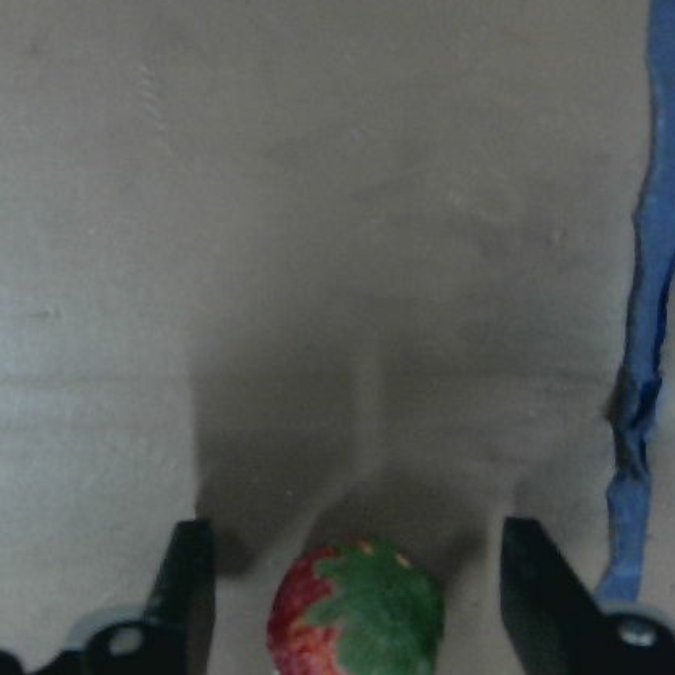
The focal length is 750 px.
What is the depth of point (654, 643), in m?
0.106
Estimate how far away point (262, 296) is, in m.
0.142
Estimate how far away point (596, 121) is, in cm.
13.7
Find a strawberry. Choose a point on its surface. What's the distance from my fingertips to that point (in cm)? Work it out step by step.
Where the fingertips would meet: pixel (356, 559), depth ≈ 16.0 cm
Strawberry: pixel (356, 611), depth ≈ 13.1 cm
Ahead = object depth − fingertip depth = 13.1 − 16.0 = -2.9 cm
Right of the fingertips ≈ -0.2 cm
Down from the fingertips ≈ -0.2 cm
Distance = √(ahead² + right² + down²) = √((-2.9)² + (-0.2)² + (-0.2)²) = 2.9 cm
